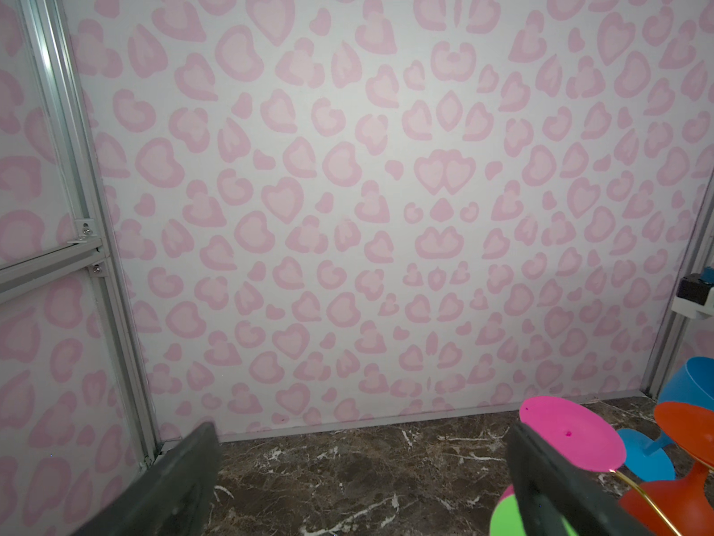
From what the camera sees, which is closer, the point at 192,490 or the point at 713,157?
the point at 192,490

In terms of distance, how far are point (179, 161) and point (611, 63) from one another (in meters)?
0.79

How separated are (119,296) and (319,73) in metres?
0.49

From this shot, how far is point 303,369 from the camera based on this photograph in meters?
0.64

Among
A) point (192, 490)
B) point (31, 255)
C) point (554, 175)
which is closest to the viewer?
point (192, 490)

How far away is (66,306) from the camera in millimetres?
452

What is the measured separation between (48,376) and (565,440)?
0.63 metres

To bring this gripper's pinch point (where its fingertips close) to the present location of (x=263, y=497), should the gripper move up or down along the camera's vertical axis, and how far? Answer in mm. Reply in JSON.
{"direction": "down", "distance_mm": 315}

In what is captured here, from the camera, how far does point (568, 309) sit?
0.68 meters

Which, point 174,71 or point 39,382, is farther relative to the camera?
point 174,71

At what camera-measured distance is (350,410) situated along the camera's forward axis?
0.68 metres

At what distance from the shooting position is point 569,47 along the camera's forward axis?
1.752 feet

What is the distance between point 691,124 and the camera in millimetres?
594

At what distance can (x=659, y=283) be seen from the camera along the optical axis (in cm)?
69.3

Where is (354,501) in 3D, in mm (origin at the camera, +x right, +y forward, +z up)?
(-5, 506, -368)

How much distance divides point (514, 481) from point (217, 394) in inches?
25.86

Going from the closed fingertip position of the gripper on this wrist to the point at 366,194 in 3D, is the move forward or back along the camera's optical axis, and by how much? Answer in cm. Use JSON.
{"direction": "forward", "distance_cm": 46.4}

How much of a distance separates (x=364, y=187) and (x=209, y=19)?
1.092ft

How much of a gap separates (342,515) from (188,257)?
0.49m

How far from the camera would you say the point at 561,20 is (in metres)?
0.52

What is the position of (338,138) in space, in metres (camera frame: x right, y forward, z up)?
(-0.032, 0.526, 0.212)

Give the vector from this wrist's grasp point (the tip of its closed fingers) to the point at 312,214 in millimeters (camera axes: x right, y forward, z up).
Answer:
(-83, 459, 144)

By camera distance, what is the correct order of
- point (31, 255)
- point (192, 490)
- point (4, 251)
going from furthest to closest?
point (31, 255), point (4, 251), point (192, 490)

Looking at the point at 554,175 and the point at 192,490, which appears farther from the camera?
the point at 554,175

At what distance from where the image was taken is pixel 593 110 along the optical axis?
0.57 metres

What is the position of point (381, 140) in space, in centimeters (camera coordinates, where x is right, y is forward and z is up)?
(4.4, 53.7, 21.3)

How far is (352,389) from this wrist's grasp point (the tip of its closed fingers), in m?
0.61
